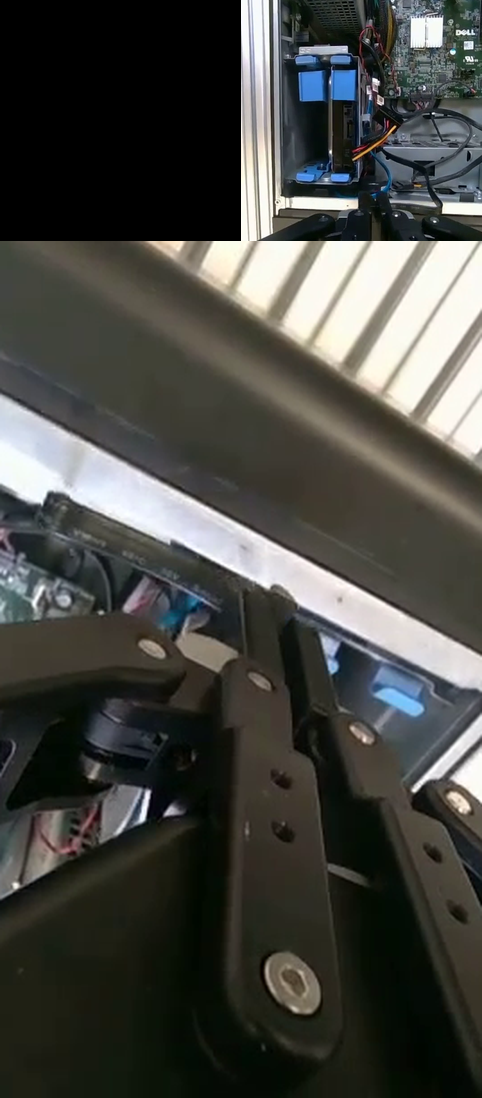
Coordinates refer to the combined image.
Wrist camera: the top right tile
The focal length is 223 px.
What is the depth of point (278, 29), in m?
0.189
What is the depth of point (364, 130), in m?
0.250
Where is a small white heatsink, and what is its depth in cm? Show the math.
Location: (426, 31)
Endpoints: (410, 31), (442, 31)
Size in pixels = 442 - 410 = 32 px
Actual size ≈ 4.5 cm
Depth = focal length · actual size / size in pixels = 223 · 4.5 / 32 = 31.4 cm
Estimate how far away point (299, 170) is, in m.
0.233
